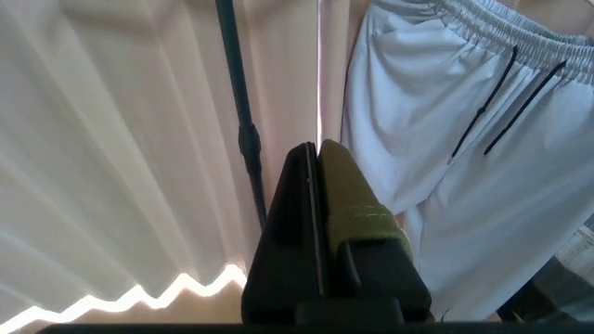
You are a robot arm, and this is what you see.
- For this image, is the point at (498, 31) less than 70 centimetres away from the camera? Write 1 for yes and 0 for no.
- 1
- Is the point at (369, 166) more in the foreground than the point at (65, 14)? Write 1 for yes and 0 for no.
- 0
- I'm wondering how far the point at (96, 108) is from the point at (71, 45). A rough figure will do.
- Roughly 13 centimetres in a straight line.
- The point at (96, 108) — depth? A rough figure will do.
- 58 centimetres from the camera.
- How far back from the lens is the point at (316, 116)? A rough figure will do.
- The point at (316, 116) sits about 68 centimetres away.
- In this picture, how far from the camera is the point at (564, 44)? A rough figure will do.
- 35 centimetres or so.
